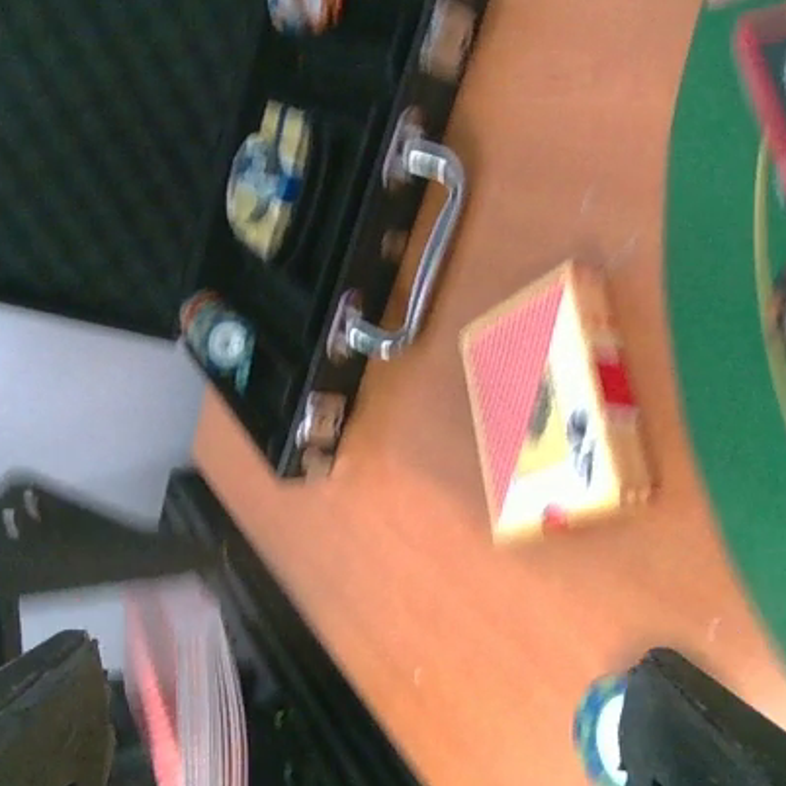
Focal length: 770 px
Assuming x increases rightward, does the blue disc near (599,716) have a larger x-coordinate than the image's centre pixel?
yes

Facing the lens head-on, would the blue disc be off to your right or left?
left

